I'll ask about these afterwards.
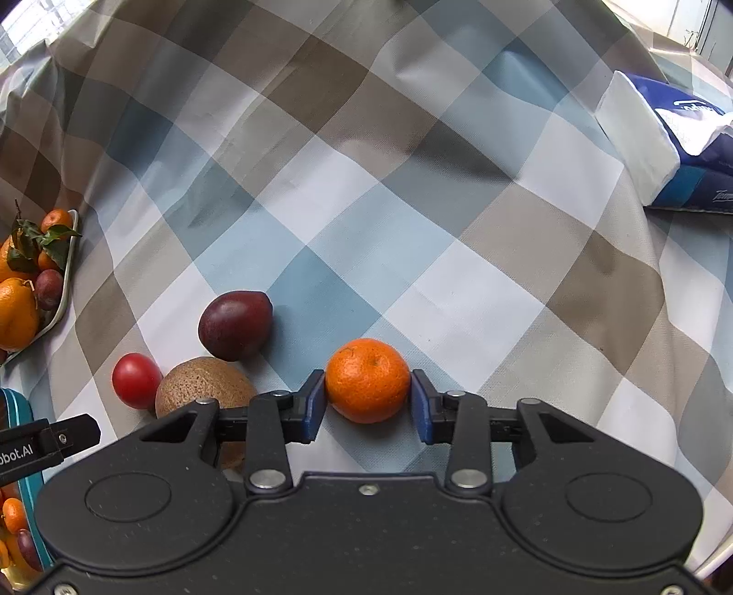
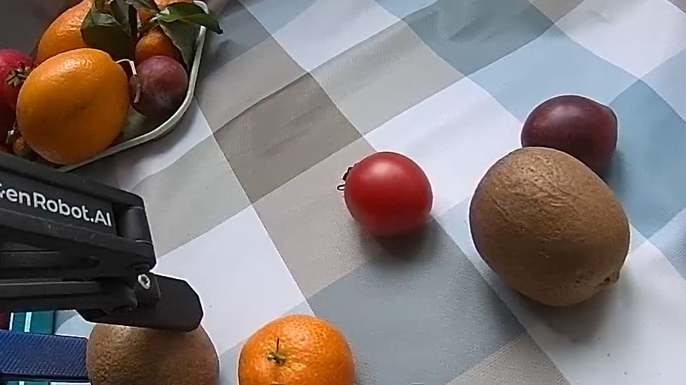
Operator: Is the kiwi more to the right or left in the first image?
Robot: left
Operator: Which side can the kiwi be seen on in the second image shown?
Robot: right
